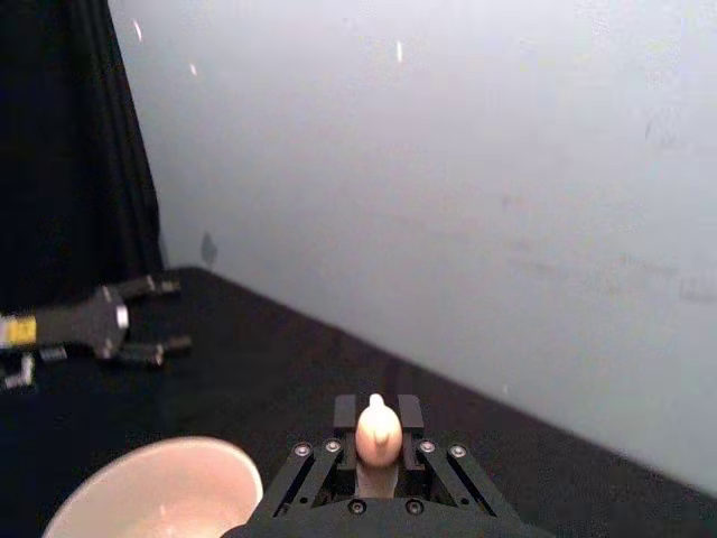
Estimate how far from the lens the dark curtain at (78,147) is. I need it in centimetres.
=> about 91.1 centimetres
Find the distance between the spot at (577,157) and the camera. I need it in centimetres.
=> about 36.4 centimetres
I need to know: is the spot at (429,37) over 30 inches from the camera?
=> nope
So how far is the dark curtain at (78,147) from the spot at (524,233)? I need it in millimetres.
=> about 915 millimetres
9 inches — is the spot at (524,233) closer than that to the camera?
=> nope
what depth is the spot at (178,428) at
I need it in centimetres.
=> about 47.0 centimetres
